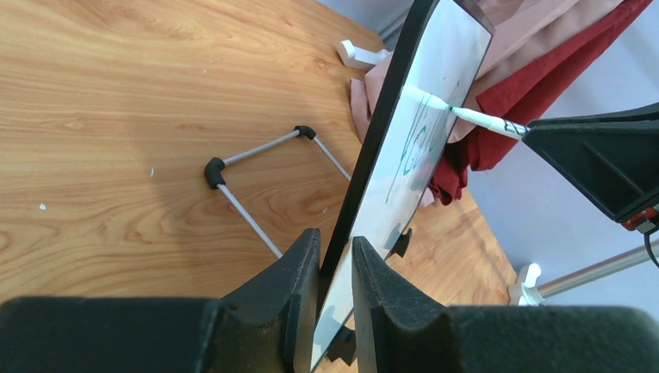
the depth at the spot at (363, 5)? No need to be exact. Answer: around 75 cm
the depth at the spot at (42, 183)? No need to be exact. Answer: around 18 cm
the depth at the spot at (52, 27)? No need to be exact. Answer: around 23 cm
